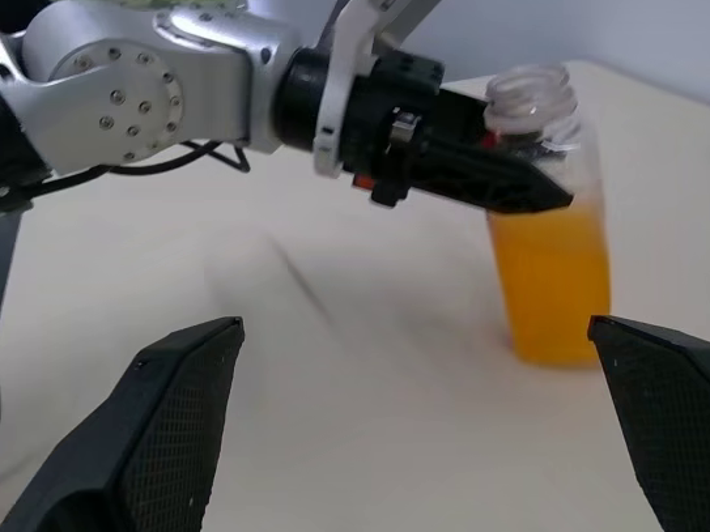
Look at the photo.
Question: Say whether the point at (x=139, y=408) sits closer to the lens than the point at (x=392, y=158) does. Yes or no?
Answer: Yes.

Question: Say the depth of the point at (x=52, y=136).
Answer: About 8.3 inches.

Question: Please report the distance between the lens and the point at (x=97, y=492).
Answer: About 2.2 inches.

Question: Between the point at (x=225, y=50) and the point at (x=392, y=158), what's the distance?
Answer: About 3.3 inches.

Question: Estimate depth: the point at (x=88, y=94).
Answer: About 8.2 inches.

Question: I'd like the distance from the camera to the point at (x=225, y=50).
Answer: About 8.7 inches.

Question: Is the camera more than 11 inches away from the point at (x=178, y=124)? Yes or no?
Answer: No.

